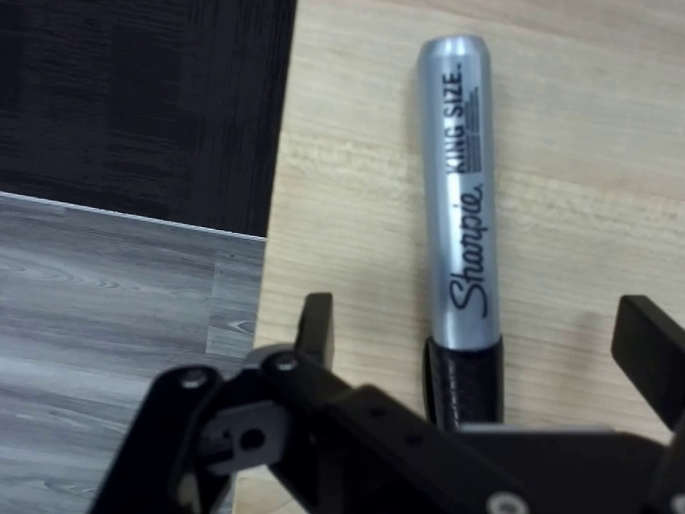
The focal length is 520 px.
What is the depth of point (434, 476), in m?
0.075
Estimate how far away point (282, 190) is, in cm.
16.8
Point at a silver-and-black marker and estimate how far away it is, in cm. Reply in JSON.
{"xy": [462, 365], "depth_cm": 15.9}
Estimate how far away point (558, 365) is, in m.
0.182
